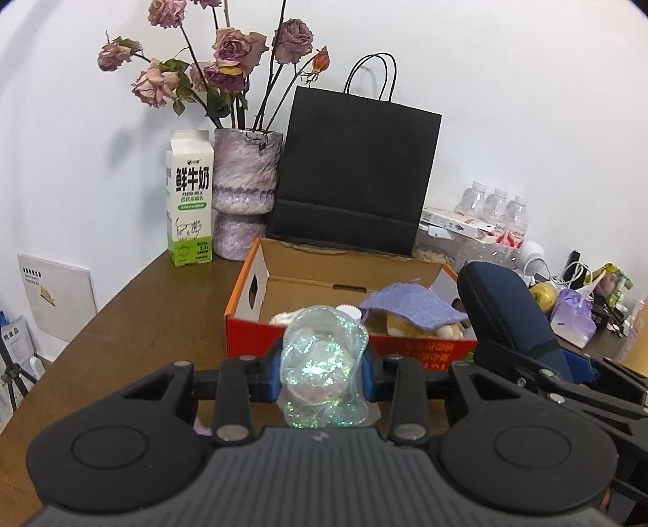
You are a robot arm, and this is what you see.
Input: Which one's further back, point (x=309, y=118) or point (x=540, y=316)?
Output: point (x=309, y=118)
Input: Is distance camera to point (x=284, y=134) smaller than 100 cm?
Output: Yep.
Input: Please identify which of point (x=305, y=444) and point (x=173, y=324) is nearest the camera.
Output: point (x=305, y=444)
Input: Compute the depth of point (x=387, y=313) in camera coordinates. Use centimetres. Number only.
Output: 38.5
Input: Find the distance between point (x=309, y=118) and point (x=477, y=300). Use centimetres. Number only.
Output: 42.3
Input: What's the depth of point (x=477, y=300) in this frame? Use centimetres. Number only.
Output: 15.6
